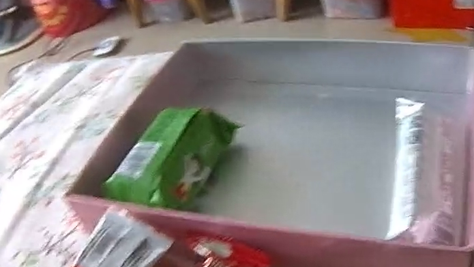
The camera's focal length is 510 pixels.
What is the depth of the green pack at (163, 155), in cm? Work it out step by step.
Actual span ≈ 5.2 cm
Endpoints: (139, 140), (205, 182)
Span in pixels = √((205 − 139)² + (182 − 140)²) = 78 px
Depth = focal length × actual span / span in pixels = 510 × 5.2 / 78 = 34.0 cm
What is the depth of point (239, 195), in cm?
34.6
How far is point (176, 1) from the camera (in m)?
1.288
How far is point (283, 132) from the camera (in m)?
0.384
